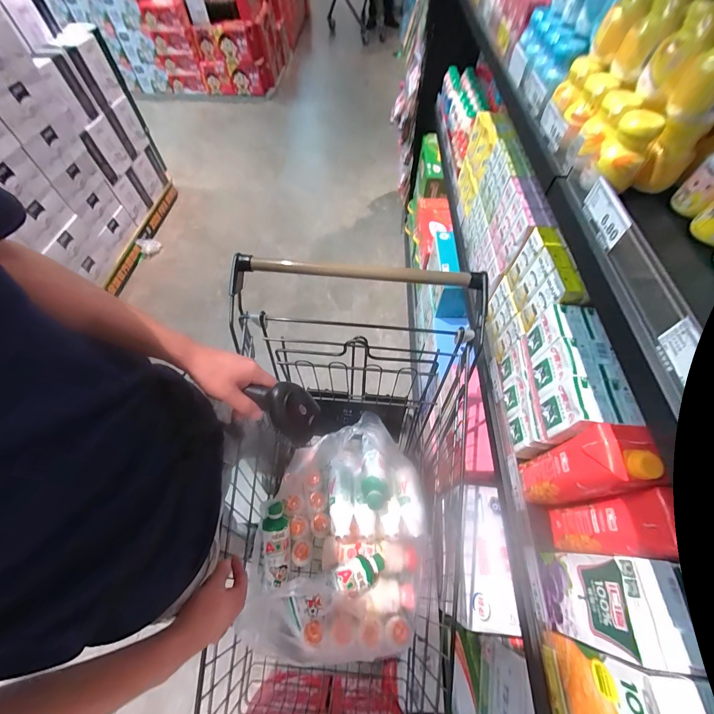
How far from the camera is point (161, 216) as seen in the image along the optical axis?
197.7 cm

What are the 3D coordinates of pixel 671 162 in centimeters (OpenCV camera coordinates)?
(37.0, -23.0, 36.8)

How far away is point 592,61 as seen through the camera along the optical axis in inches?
16.41

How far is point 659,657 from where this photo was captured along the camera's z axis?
11.64 inches

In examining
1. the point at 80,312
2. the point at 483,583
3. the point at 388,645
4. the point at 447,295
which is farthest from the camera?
the point at 447,295

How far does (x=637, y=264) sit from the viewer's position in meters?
0.528

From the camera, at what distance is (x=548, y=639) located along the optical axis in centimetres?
43.4

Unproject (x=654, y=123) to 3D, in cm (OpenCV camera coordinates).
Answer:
(32.3, -25.3, 33.9)

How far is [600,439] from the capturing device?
0.373 m

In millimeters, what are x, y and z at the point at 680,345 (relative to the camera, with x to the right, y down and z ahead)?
(273, -9, 263)

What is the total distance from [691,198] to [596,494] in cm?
37.8

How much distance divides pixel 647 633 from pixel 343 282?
163.8 cm

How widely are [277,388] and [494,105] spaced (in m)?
1.101

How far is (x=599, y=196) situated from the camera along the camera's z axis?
0.365 m

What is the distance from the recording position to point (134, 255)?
182.2cm

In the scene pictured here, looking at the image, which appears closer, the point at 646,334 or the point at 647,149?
the point at 646,334

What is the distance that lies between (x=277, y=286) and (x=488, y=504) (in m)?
1.494

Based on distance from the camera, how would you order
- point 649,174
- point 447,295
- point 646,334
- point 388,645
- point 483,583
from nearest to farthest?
1. point 646,334
2. point 649,174
3. point 388,645
4. point 483,583
5. point 447,295

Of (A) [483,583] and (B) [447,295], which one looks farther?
(B) [447,295]

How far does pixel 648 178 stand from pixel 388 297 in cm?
130.0

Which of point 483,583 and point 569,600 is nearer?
point 569,600

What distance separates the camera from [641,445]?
35.3cm

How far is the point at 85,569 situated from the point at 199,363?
210mm
